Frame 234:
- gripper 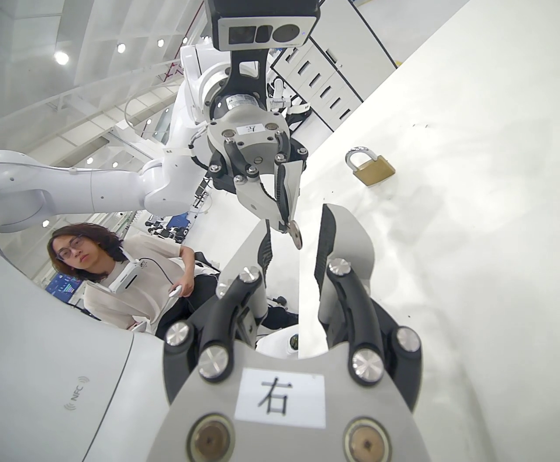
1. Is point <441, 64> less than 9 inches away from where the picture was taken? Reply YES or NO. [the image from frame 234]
NO
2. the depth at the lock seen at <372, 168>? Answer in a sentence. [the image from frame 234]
It's about 10.8 inches away.
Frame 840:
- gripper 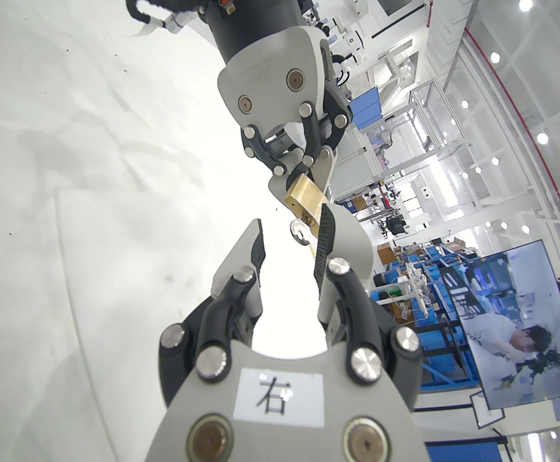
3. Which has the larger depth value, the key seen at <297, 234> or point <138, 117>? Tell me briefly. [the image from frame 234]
Probably point <138, 117>.
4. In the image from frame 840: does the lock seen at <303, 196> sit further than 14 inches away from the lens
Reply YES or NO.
NO
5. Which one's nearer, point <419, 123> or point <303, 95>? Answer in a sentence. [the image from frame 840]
The closer one is point <303, 95>.
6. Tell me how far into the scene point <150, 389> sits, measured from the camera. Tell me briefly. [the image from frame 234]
Roughly 11.2 inches.
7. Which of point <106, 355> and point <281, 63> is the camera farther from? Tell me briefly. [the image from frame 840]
Probably point <106, 355>.
